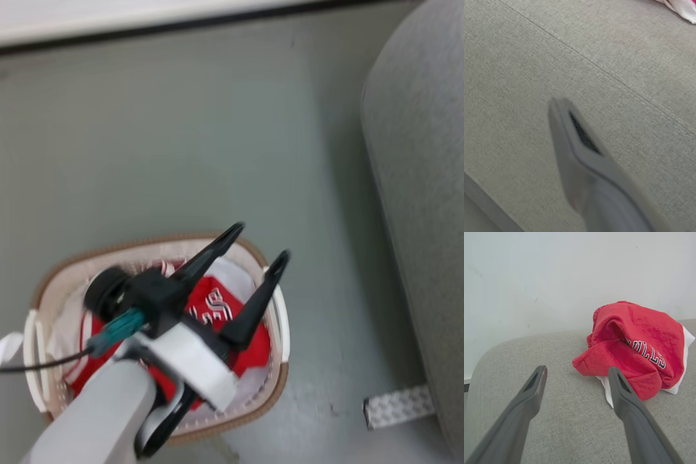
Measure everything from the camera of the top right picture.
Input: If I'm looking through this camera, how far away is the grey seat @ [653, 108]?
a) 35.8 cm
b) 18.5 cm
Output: a
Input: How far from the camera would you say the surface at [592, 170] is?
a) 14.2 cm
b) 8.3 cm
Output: b
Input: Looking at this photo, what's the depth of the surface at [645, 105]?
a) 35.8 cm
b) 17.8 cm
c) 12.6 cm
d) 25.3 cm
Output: a
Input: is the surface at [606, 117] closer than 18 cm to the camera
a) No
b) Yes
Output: a
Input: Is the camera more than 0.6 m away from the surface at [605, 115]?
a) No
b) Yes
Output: a
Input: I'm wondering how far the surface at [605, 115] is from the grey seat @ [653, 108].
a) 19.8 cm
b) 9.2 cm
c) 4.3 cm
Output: c
